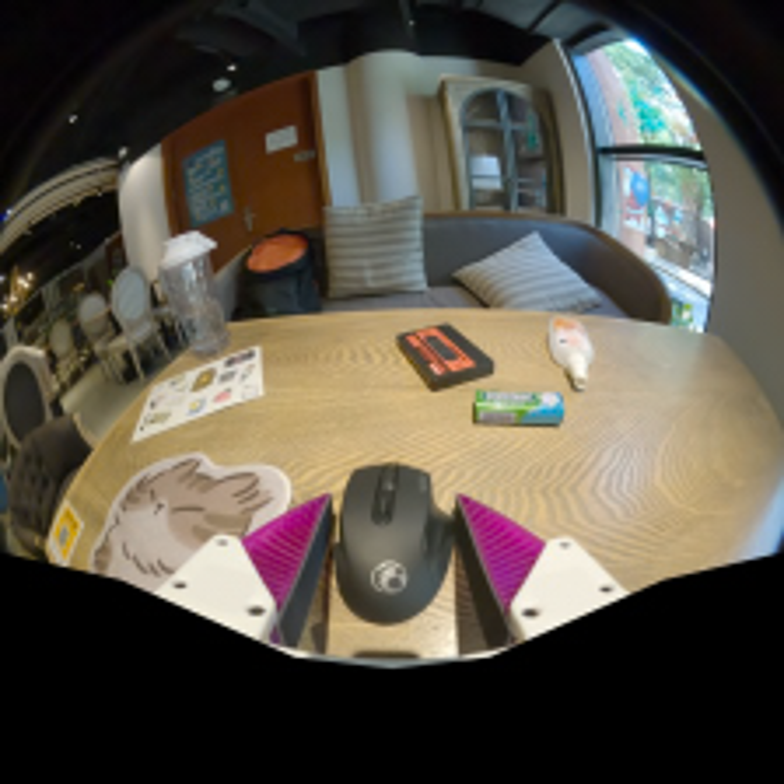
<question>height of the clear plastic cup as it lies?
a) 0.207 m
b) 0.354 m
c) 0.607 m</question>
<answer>a</answer>
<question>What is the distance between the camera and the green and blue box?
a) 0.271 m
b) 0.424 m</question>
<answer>a</answer>
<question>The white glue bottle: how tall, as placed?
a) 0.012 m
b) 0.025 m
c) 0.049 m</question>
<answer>b</answer>
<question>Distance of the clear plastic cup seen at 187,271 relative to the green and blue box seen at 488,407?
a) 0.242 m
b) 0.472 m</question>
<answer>b</answer>
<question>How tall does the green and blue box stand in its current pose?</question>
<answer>0.022 m</answer>
